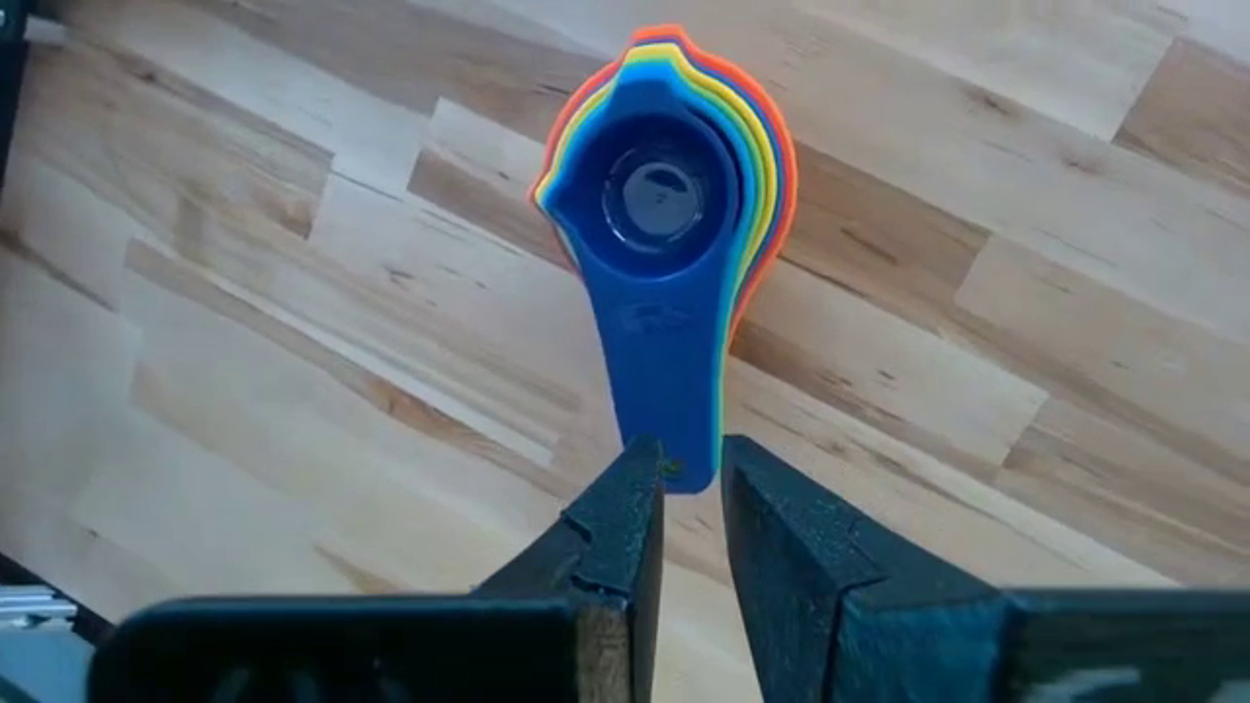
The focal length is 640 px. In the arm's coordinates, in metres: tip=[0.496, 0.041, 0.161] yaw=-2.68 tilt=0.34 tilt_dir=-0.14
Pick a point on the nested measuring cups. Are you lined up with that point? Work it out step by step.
Nested measuring cups: pixel (666, 196)
Where the gripper would land: (773, 334)
Offset right in the picture: about -0.031 m
Offset up in the picture: about 0.052 m
Picture right, in the arm's axes = (cos(yaw), sin(yaw)) = (cos(-2.68), sin(-2.68)) = (-0.895, -0.445)
Picture up, in the arm's axes = (-sin(yaw), cos(yaw)) = (0.445, -0.895)
Move = offset right * picture right + offset up * picture up = -0.031 * (-0.895, -0.445) + 0.052 * (0.445, -0.895) = (0.051, -0.033) m
Target = tip + move = (0.496, 0.041) + (0.051, -0.033) = (0.547, 0.008) m
Distance to move = sqrt(0.051^2 + (-0.033)^2) = 0.061 m
Lined up (within 0.02 m)? 0.061 >= 0.02, so no
